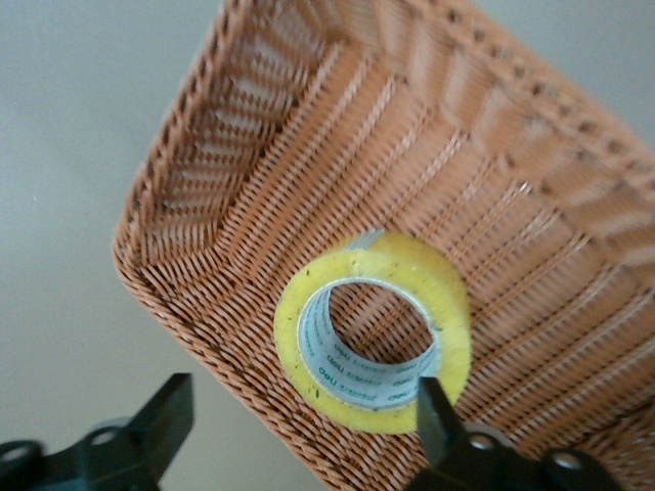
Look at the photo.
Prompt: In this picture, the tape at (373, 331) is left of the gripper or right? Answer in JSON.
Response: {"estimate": "right"}

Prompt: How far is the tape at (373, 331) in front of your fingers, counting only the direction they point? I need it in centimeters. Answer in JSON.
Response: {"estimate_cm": 11.6}

